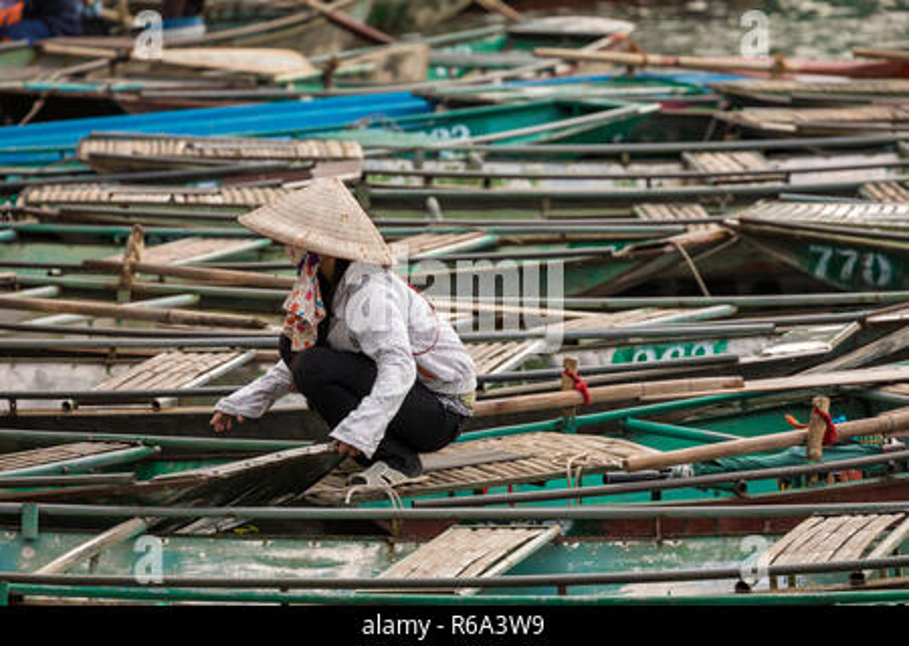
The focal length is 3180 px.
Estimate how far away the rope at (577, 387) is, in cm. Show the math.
Opposite edges: (565, 369), (591, 402)
True size ~ 16.0 cm
Apparent size = sqrt((591 - 565)**2 + (402 - 369)**2) = 42 px
Depth = focal length * true size / apparent size = 3180 * 16.0 / 42 = 1211.4 cm
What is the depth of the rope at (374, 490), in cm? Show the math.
Opposite edges: (344, 496), (401, 500)
True size ~ 20.0 cm
Apparent size = sqrt((401 - 344)**2 + (500 - 496)**2) = 57 px
Depth = focal length * true size / apparent size = 3180 * 20.0 / 57 = 1115.8 cm
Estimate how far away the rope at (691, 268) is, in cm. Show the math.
Opposite edges: (676, 241), (709, 296)
True size ~ 33.5 cm
Apparent size = sqrt((709 - 676)**2 + (296 - 241)**2) = 64 px
Depth = focal length * true size / apparent size = 3180 * 33.5 / 64 = 1664.5 cm
